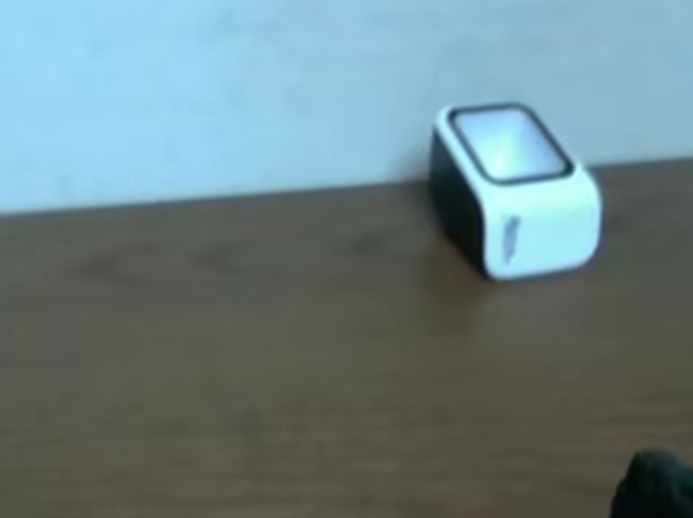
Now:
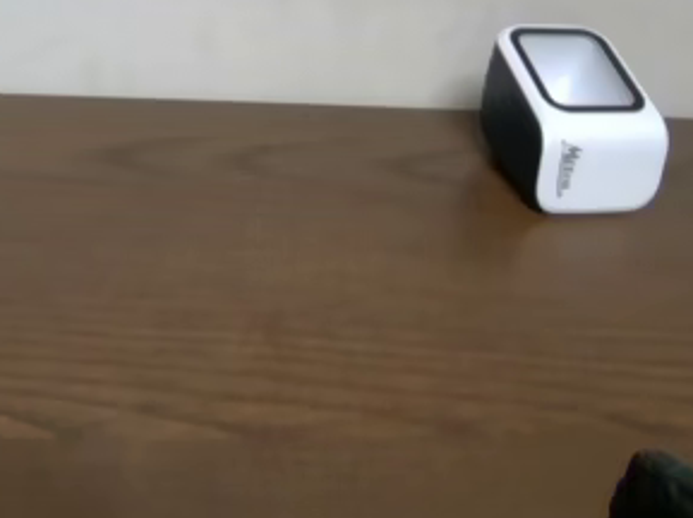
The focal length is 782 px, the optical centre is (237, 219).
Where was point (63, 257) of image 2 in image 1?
[54, 378]
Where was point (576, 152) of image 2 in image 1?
[517, 222]
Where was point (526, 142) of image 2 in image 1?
[470, 217]
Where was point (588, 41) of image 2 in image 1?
[519, 114]
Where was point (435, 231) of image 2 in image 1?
[396, 309]
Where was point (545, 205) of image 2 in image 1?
[494, 273]
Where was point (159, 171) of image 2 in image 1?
[137, 278]
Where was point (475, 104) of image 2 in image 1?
[425, 178]
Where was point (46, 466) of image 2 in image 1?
out of view
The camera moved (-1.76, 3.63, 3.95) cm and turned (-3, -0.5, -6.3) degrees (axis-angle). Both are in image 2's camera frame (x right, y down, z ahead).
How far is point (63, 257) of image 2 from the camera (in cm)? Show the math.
In image 1: (54, 378)
Lens distortion: small
With the camera's turn undone = (54, 378) rotated by (3, 0.5, 6.3) degrees = (49, 315)
Shift in y = 315 − 257 = 58 px
Pixels from centre = 315 − 219 = 96 px
Depth = (focal length × move down − pixels from centre × move ahead) ÷ shift = (782 × 3.63 − 96 × 3.95) ÷ 58 = (2838.66 − 379.2) ÷ 58 = 2459.46 ÷ 58 = 42.4 cm
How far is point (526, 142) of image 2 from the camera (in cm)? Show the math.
In image 1: (470, 217)
Lens distortion: small
With the camera's turn undone = (470, 217) rotated by (3, 0.5, 6.3) degrees = (479, 202)
Shift in y = 202 − 142 = 60 px
Pixels from centre = 202 − 219 = -17 px
Depth = (focal length × move down − pixels from centre × move ahead) ÷ shift = (782 × 3.63 − (-17) × 3.95) ÷ 60 = (2838.66 − (-67.15)) ÷ 60 = 2905.81 ÷ 60 = 48.4 cm
